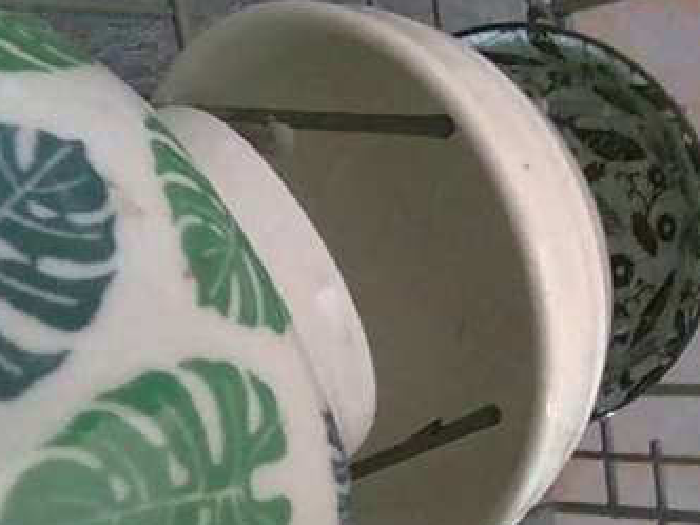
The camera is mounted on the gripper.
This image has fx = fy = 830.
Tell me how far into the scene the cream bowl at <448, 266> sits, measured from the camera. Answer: Roughly 13.7 centimeters.
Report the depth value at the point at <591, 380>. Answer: Looks like 14.0 centimeters.
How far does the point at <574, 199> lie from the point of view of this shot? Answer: Roughly 14.4 centimeters.
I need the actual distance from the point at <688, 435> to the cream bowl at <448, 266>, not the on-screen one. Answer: Approximately 40.8 centimeters.
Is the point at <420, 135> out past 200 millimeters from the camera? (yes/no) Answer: No.
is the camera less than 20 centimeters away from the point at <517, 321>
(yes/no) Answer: Yes.
